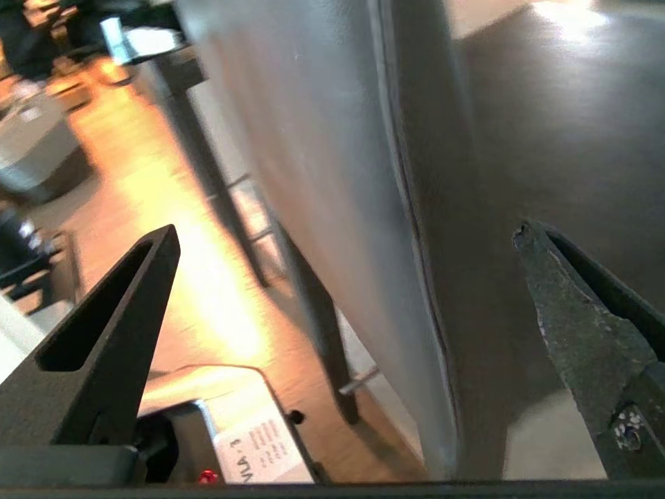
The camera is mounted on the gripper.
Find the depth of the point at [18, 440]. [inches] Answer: 2.3
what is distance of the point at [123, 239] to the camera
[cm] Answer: 142.0
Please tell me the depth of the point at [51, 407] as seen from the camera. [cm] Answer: 6.4
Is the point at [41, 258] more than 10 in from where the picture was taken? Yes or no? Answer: yes
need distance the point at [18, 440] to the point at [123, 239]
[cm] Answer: 150.4
